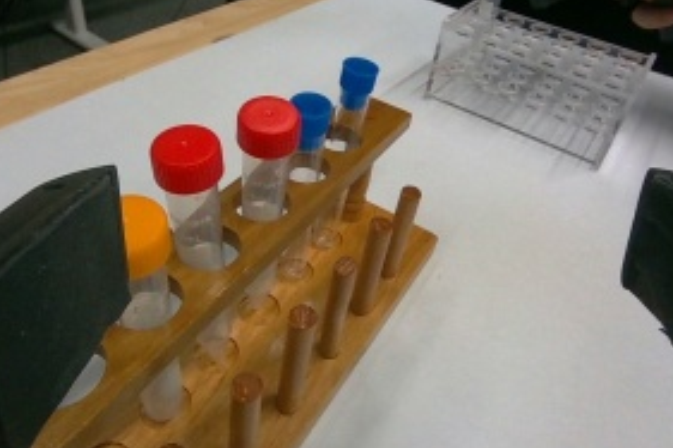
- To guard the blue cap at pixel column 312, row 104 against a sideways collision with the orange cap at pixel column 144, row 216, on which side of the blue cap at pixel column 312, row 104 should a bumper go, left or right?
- left
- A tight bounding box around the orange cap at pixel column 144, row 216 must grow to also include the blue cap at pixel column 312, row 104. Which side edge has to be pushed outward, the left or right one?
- right
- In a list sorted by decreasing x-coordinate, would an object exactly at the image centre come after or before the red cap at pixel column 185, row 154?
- before
